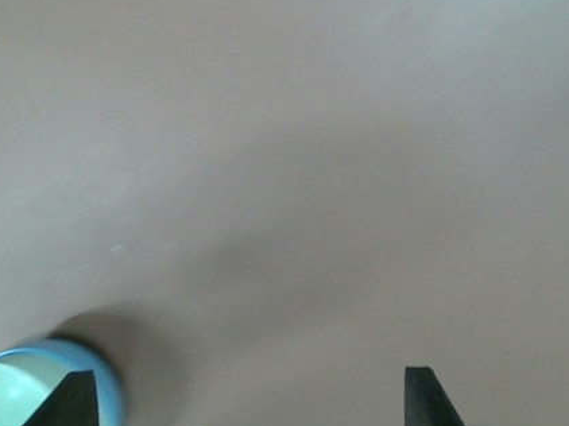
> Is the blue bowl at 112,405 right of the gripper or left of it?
left
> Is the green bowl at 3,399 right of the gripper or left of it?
left
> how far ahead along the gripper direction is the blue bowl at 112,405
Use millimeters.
268 mm
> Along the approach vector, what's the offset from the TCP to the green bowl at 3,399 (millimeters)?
260 mm
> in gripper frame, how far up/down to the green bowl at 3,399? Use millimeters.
down by 150 mm
